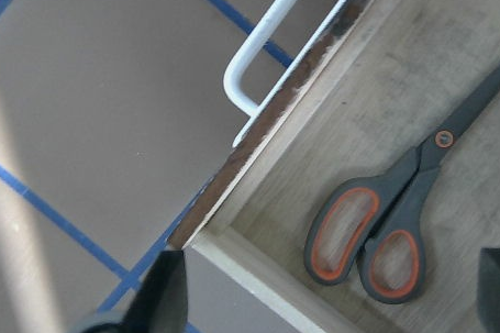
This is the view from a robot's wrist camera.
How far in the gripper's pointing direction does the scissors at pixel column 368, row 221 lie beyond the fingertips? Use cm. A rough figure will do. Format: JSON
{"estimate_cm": 14}

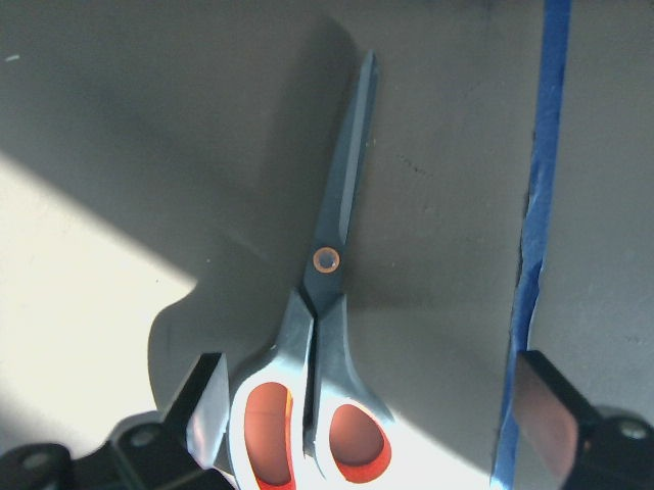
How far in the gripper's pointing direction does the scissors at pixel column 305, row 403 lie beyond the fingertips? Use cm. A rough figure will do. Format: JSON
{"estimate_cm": 3}

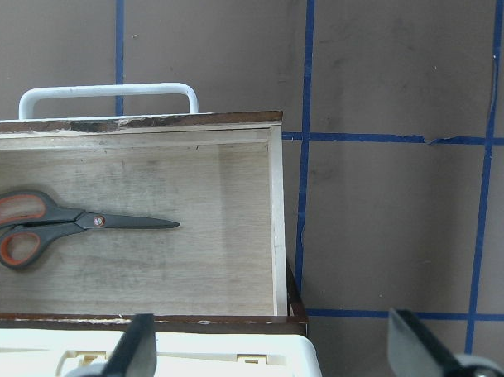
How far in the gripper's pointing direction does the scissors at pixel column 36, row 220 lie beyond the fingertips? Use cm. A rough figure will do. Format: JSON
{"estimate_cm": 22}

